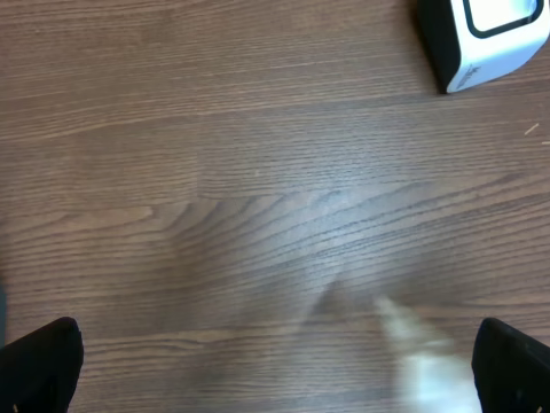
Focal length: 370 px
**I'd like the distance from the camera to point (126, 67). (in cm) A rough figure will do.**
It's roughly 38 cm from the lens.

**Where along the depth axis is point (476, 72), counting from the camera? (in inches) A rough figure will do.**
14 in or so.

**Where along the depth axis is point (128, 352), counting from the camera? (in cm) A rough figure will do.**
I'd say 35 cm.

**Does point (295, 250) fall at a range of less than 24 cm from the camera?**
no

